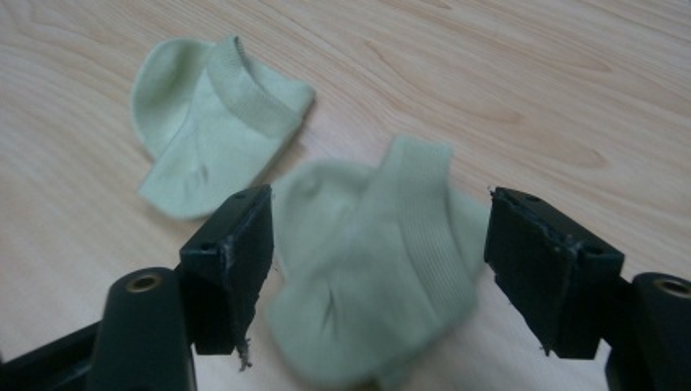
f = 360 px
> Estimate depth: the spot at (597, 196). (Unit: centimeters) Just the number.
15.7
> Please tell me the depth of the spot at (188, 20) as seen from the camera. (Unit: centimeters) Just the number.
22.3
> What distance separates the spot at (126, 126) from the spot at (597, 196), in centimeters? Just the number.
23.0
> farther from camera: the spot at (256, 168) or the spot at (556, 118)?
spot at (556, 118)
